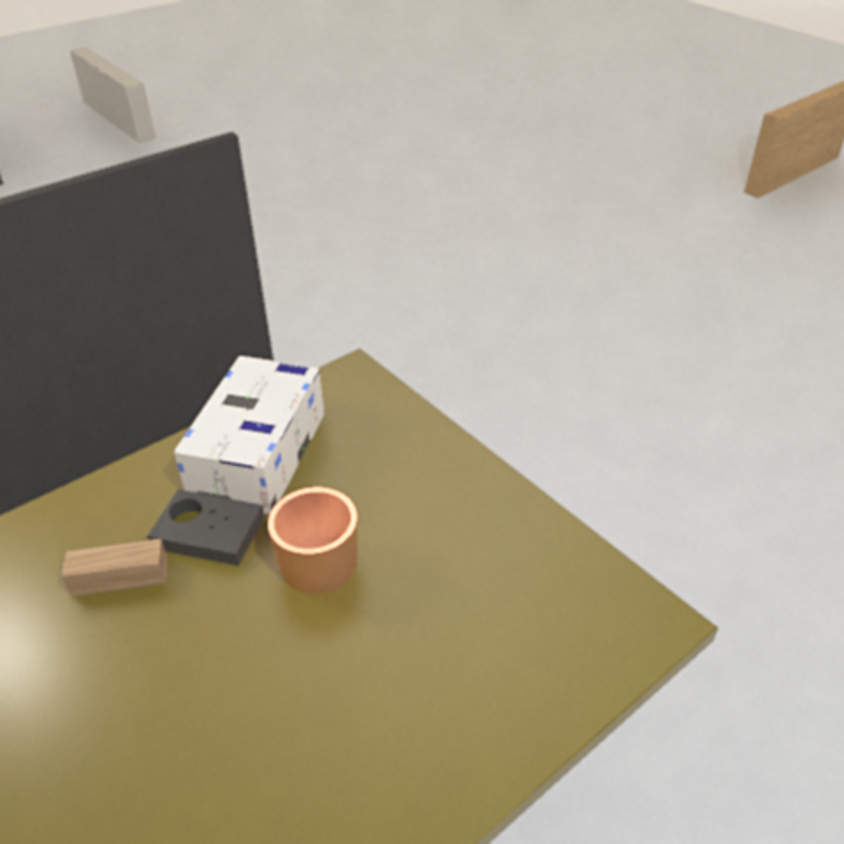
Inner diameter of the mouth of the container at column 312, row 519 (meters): 0.087
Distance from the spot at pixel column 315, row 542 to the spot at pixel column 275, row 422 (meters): 0.159
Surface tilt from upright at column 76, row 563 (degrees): 89
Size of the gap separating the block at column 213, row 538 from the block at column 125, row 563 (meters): 0.010
